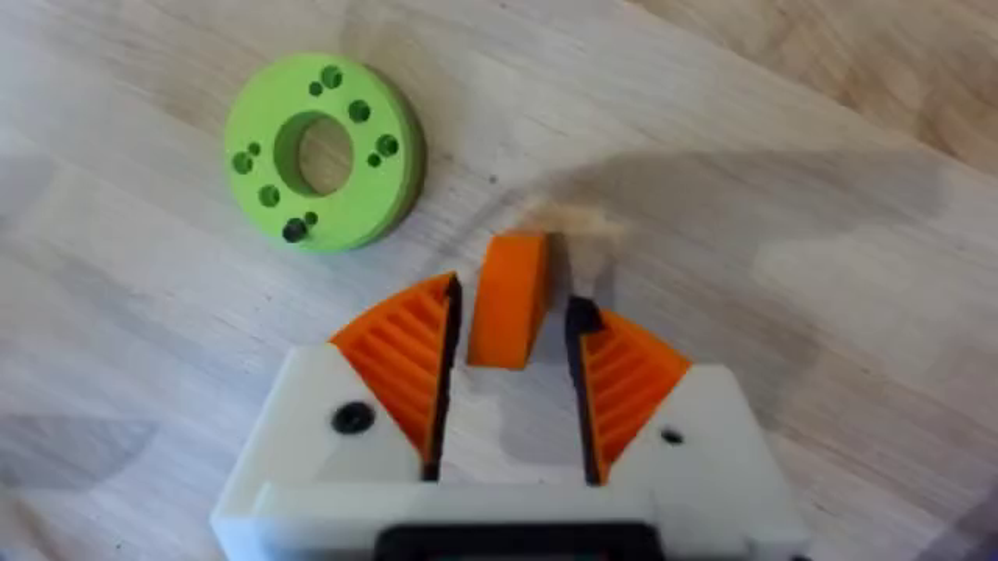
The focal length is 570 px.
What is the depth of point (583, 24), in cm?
24.7
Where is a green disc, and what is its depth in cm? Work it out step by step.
Position in the image: (314, 86)
Edge pixels: (226, 151), (423, 151)
Size in the image = 423 - 226 = 197 px
True size ≈ 8.9 cm
Distance from the camera = focal length · true size / size in the image = 570 · 8.9 / 197 = 25.8 cm
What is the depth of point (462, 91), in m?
0.258
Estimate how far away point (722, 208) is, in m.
0.249
